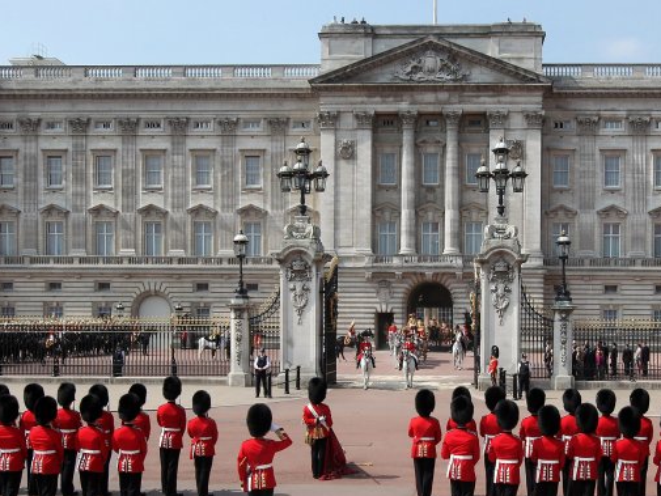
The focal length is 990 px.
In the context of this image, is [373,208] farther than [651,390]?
Yes

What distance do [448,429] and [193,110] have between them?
44.0 meters

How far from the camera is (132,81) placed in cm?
5445

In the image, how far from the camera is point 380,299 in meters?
50.6

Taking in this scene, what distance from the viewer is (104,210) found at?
55.1 metres

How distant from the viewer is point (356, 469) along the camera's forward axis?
15180 millimetres

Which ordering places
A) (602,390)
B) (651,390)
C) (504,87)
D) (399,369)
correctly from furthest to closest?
(504,87) > (399,369) > (651,390) > (602,390)

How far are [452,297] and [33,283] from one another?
22.6 m

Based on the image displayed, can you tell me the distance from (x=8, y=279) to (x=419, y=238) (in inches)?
874

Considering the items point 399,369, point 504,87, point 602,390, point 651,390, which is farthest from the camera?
point 504,87

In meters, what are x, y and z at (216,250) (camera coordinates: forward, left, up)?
(54.30, 6.05, -0.14)

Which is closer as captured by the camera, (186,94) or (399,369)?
(399,369)

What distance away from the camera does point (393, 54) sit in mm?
50411

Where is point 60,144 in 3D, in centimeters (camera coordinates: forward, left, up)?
(5533, 1441, 558)

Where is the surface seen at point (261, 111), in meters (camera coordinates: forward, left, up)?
(53.61, 3.65, 7.28)

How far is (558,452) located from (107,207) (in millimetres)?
46524

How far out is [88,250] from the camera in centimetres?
5532

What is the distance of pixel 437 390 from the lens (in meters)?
27.0

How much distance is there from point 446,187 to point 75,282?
20589mm

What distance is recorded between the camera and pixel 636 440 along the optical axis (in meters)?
11.2

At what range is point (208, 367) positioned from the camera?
105 feet

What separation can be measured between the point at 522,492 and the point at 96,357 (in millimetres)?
23761

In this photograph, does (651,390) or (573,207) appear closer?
(651,390)
